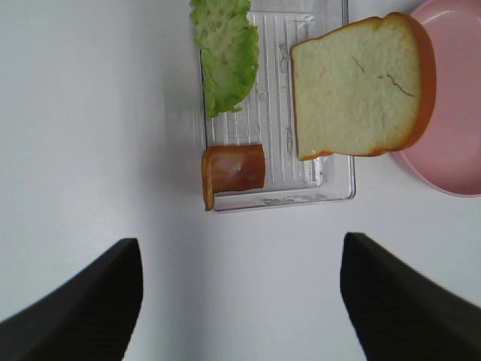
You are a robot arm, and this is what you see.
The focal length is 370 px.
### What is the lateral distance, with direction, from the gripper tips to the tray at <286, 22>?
Right by 2.0in

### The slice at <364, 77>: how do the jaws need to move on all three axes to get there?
Right by 3.9in, up by 1.3in, forward by 7.3in

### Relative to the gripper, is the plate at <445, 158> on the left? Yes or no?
No

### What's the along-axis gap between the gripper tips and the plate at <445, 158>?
10.9in

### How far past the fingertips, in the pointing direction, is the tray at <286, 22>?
11.3in

